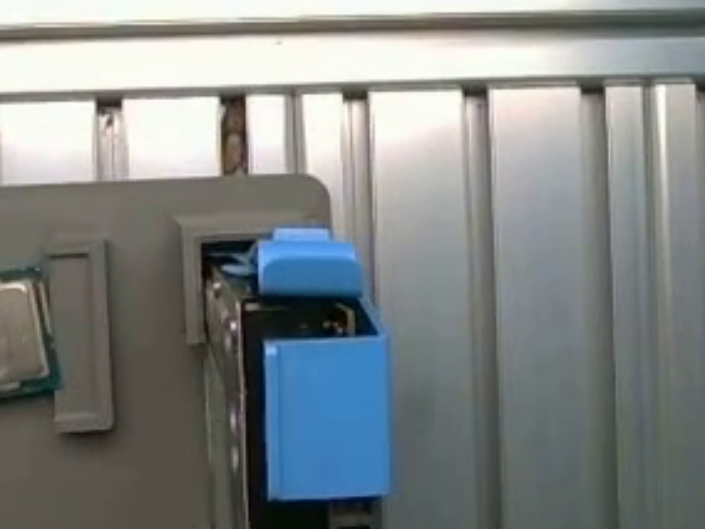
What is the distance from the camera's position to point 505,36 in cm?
32.9

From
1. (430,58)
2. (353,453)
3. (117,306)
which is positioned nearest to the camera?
(353,453)

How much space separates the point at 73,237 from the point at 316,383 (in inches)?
6.21

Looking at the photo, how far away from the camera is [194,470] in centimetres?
31.1

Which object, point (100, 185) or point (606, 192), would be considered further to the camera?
point (606, 192)

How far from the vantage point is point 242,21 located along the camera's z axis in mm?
313

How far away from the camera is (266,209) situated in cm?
31.0

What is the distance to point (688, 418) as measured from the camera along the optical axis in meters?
0.34

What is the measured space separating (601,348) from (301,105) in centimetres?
12.9

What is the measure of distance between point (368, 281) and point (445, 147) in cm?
5.1

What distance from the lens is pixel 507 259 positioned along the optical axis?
1.090 feet

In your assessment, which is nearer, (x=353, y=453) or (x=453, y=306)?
(x=353, y=453)

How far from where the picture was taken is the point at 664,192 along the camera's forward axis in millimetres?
340

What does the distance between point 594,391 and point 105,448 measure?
162 millimetres

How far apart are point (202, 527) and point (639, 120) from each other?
196mm

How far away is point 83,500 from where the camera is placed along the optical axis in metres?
0.31

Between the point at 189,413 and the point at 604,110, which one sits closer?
the point at 189,413

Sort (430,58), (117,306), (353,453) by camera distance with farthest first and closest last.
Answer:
(430,58), (117,306), (353,453)

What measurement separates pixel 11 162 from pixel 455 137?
0.14 m

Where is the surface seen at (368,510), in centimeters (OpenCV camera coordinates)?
(0.2, 4.1, 16.9)

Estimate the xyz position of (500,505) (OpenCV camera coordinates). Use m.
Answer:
(0.048, 0.080, 0.336)

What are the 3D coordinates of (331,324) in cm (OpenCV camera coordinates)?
(-0.4, 1.0, 16.3)

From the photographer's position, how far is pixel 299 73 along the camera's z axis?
31.8 centimetres
